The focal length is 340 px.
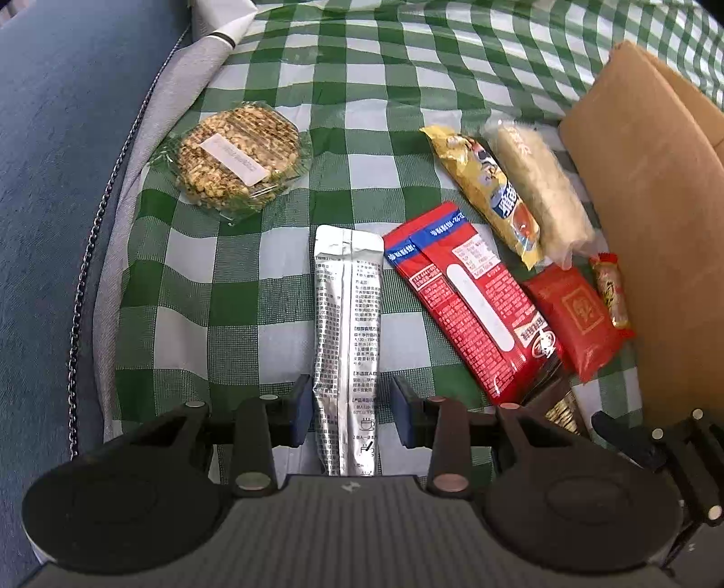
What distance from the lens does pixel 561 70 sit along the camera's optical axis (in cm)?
29.1

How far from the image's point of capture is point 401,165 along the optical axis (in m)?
0.22

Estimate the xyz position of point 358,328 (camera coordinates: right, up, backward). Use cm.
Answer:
(0.2, -1.3, -17.3)

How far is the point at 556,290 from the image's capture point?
0.629ft

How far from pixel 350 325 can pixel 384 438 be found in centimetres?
6.2

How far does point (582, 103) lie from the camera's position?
209mm

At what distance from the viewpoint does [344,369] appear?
16.5 cm

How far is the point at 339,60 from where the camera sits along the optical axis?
24.8cm

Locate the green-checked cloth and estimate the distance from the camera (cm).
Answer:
(226, 294), 18.4 cm

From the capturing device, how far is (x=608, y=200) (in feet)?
0.69

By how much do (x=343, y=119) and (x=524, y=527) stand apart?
263 mm

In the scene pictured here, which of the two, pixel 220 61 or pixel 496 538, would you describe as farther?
pixel 220 61

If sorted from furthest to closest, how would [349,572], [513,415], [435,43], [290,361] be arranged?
1. [435,43]
2. [290,361]
3. [513,415]
4. [349,572]

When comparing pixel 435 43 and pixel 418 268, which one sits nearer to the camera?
pixel 418 268

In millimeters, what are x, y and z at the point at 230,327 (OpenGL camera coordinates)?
(-68, -14, -177)

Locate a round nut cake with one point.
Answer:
(238,158)

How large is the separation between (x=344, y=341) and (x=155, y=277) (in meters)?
0.11

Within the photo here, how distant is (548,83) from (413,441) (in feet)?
1.33

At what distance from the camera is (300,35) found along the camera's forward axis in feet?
0.85

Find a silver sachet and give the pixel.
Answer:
[345,334]
